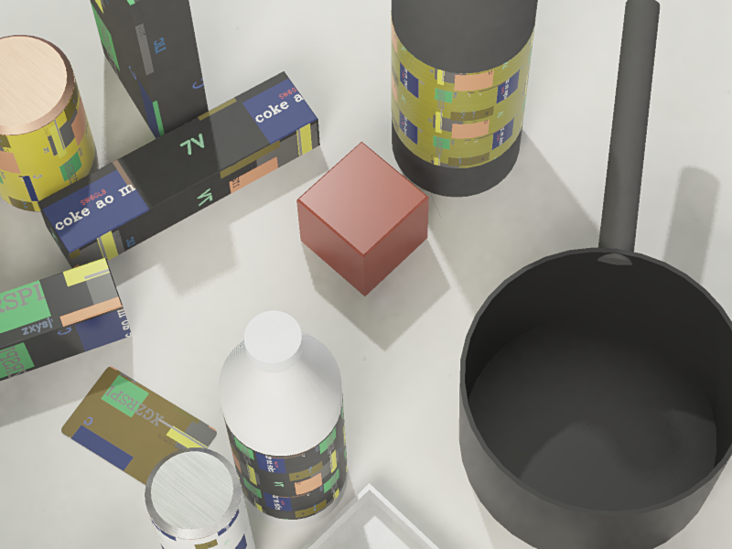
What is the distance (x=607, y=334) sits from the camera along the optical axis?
46.10 inches

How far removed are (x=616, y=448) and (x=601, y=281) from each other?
10.6 cm

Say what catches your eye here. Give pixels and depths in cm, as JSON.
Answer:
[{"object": "can", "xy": [198, 502], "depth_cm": 98.8}, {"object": "cube", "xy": [363, 218], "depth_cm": 114.8}]

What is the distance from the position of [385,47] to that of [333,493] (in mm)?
342

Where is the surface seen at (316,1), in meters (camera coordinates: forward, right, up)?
(1.292, -0.036, 0.195)

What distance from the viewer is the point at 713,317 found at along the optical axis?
1.089 m

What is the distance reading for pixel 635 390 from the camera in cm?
115.4

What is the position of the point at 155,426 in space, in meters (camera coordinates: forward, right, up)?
(1.151, -0.134, -0.097)

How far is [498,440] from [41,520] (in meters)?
0.289

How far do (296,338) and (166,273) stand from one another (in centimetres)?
27.5

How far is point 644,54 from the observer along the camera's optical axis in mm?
1130

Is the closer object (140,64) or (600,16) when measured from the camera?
(140,64)

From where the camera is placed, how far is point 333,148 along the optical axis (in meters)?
1.239

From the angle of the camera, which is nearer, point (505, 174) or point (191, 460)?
point (191, 460)

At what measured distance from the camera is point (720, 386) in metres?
1.119

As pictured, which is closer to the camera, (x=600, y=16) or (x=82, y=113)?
(x=82, y=113)

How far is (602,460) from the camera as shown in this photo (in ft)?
3.718

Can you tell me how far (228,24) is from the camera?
1285 millimetres
